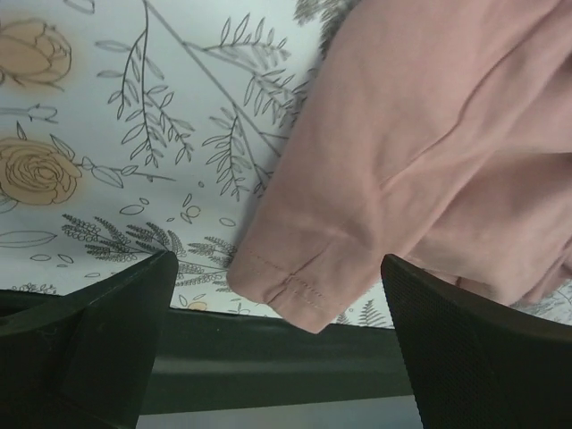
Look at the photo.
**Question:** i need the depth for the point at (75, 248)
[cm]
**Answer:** roughly 14.0 centimetres

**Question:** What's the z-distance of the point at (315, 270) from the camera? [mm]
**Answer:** roughly 164 millimetres

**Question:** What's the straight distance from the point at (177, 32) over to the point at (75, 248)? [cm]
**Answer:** roughly 9.3 centimetres

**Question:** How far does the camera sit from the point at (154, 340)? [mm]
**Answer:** roughly 126 millimetres

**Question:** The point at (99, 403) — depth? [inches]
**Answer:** roughly 3.5 inches

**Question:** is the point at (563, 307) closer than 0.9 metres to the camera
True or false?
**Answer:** true

